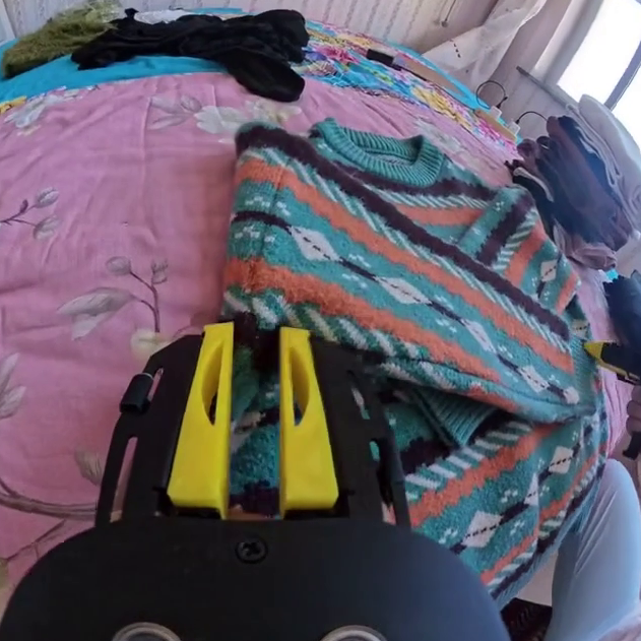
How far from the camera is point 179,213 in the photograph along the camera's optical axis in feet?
0.633

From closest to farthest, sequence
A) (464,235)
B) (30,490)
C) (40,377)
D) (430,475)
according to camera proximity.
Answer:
(30,490), (40,377), (430,475), (464,235)

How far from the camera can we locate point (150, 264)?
16.6 cm

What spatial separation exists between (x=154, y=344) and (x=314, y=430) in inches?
4.55

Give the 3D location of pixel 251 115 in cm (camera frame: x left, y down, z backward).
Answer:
(7.3, -25.4, -29.4)

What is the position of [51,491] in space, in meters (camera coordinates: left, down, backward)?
(0.138, 0.093, -0.089)

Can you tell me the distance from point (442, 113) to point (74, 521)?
2.956 feet

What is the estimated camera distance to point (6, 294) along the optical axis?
11.9 cm

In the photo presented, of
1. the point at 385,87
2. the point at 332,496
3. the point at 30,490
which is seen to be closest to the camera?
the point at 332,496

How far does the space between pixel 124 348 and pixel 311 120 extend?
35.5cm

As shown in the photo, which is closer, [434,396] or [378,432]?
[378,432]

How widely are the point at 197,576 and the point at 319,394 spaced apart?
2.41 inches

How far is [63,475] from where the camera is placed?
96 millimetres

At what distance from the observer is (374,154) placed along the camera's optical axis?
0.322 m

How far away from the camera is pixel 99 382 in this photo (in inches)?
4.90

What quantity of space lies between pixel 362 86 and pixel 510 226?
42.9cm

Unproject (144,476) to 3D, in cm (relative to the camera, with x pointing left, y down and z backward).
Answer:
(4.1, 3.9, -5.5)

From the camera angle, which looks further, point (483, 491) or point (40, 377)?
point (483, 491)

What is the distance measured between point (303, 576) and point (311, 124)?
0.412m

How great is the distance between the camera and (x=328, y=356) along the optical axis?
10.5 cm

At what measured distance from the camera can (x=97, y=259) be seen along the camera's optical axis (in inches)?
6.06

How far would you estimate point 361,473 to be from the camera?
68mm

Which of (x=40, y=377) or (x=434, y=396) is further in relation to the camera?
(x=434, y=396)
